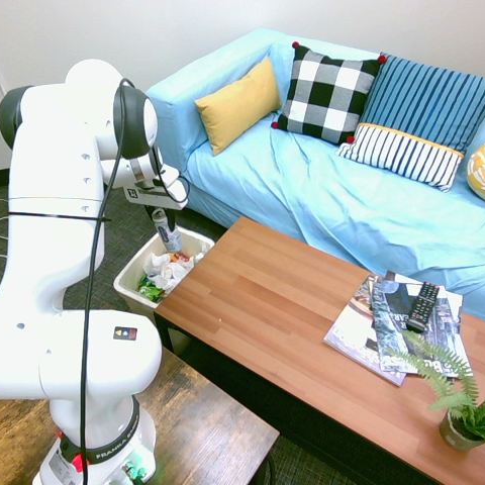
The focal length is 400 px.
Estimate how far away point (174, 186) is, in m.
1.076
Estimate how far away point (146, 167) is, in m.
0.948
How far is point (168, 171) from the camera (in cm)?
107.7
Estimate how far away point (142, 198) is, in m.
1.153
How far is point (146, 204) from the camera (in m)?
1.177
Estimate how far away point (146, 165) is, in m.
0.946
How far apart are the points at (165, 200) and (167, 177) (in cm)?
7.9
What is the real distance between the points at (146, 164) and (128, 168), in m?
0.041
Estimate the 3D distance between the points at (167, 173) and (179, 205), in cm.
9.3
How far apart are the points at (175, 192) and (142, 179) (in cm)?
12.0
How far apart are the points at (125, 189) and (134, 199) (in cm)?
3.8
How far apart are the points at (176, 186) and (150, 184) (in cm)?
6.9
